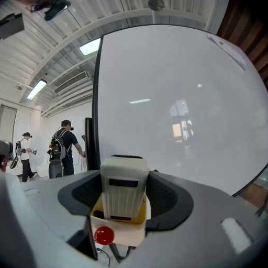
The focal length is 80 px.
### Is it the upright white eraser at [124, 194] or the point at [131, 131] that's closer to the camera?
The upright white eraser at [124, 194].

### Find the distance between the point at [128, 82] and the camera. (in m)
0.20 metres.

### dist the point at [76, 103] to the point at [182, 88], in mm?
2873 millimetres.

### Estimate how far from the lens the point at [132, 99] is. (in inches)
8 inches.

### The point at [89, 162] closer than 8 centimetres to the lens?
Nope.

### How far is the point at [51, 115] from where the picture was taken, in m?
2.22 metres.

